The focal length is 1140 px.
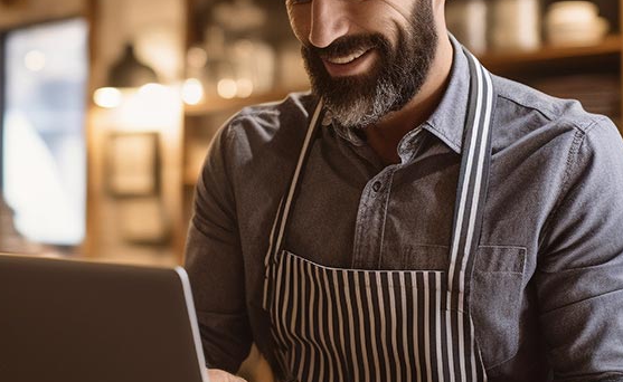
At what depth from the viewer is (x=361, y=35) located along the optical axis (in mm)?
1453

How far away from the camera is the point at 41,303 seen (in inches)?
42.5

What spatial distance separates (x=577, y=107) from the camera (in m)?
1.51

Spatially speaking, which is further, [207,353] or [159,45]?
[159,45]

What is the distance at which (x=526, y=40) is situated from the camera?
3780 millimetres

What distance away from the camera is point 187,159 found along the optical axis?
4994mm

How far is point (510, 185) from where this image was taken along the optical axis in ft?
4.73

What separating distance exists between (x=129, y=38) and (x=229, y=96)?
1048 mm

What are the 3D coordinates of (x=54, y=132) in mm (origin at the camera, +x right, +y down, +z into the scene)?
(-1336, -305, 5889)

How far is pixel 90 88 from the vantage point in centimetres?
563

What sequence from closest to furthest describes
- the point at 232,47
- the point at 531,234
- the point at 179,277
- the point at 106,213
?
the point at 179,277, the point at 531,234, the point at 232,47, the point at 106,213

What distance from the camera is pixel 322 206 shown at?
158 centimetres

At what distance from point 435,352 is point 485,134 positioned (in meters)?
0.29

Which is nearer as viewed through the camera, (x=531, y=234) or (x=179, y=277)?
(x=179, y=277)

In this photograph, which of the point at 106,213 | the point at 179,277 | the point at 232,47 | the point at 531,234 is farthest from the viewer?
the point at 106,213

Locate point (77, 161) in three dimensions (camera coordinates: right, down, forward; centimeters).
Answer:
(-119, -15, 578)

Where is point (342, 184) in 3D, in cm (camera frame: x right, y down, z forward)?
(4, -1, 158)

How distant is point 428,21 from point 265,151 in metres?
0.32

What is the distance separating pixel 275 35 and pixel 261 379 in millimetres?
1528

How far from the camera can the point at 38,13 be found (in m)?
5.86

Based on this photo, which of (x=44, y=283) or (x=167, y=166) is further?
(x=167, y=166)

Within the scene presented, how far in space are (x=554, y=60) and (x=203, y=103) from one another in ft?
5.38

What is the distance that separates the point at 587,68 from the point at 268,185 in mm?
2490
